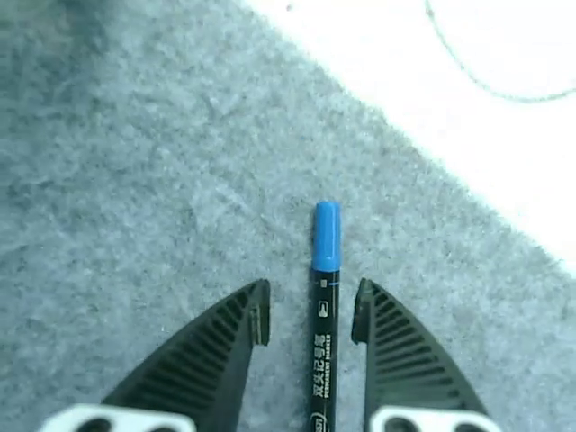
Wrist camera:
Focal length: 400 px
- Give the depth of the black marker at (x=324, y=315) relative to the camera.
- 15.5 cm
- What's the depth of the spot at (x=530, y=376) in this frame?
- 17.7 cm
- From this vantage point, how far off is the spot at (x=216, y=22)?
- 14.9 cm
